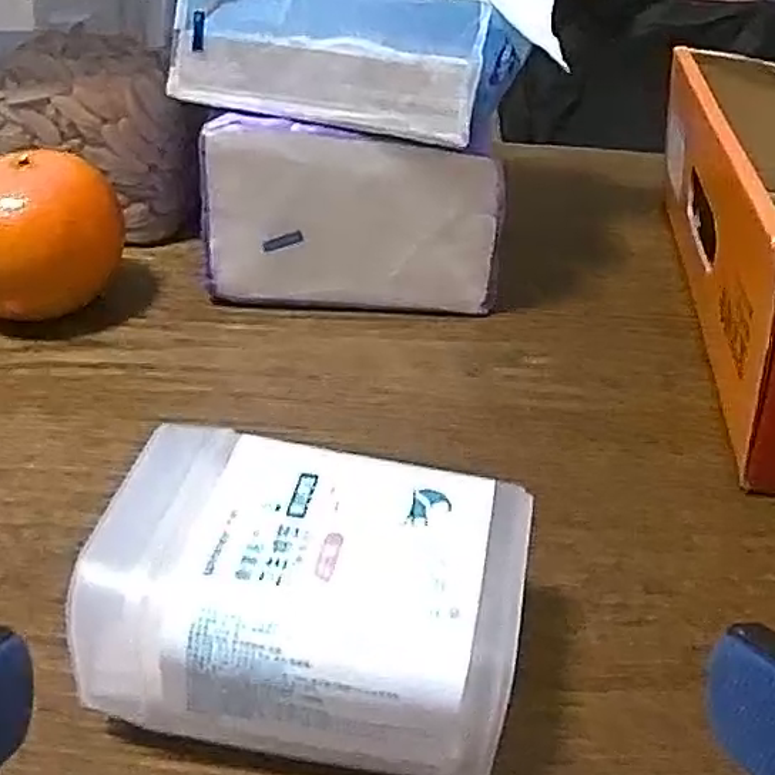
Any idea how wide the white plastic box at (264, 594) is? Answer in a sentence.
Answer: For the white plastic box at (264, 594), the width is 0.082 metres.
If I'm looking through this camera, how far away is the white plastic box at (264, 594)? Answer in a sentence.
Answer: The distance between the lens and the white plastic box at (264, 594) is 0.190 metres.
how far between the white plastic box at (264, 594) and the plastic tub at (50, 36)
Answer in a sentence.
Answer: From the white plastic box at (264, 594) to the plastic tub at (50, 36) it is 0.264 metres.
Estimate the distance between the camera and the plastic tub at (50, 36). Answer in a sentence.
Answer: The distance from the camera to the plastic tub at (50, 36) is 0.370 metres.
